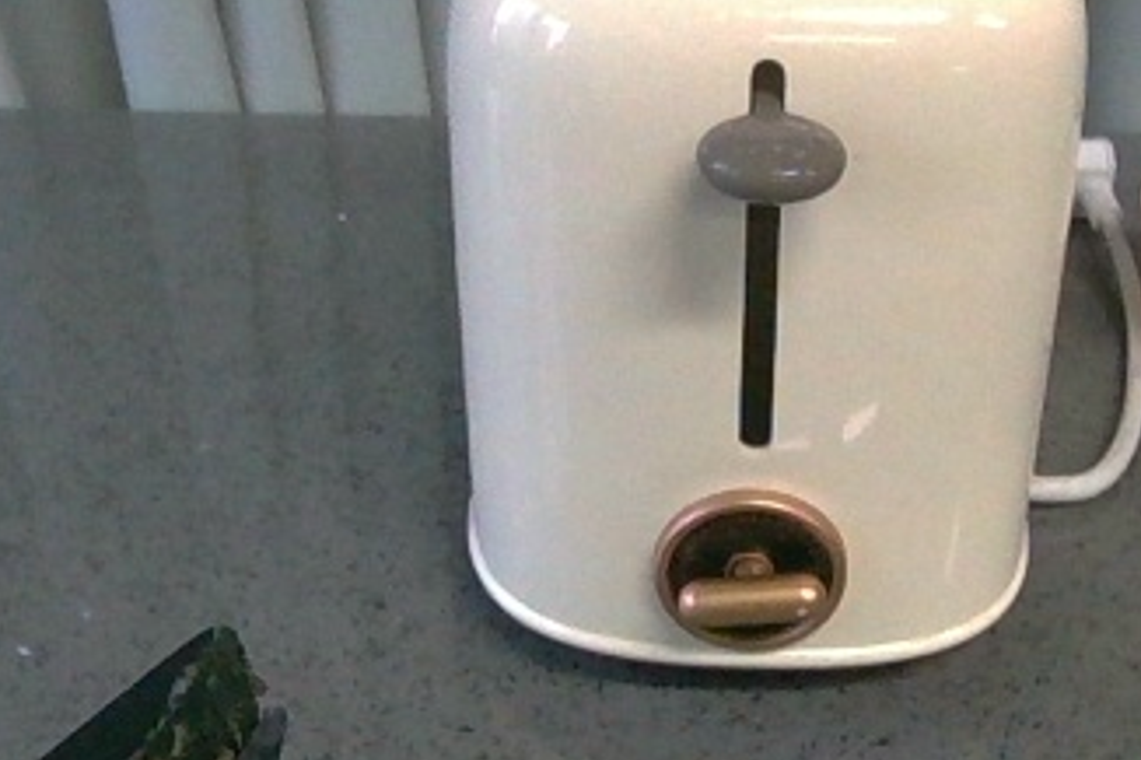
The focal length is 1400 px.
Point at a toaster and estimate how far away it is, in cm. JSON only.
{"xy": [768, 138], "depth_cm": 22.5}
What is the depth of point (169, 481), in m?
0.388
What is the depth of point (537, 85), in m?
0.248
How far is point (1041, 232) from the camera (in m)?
0.266
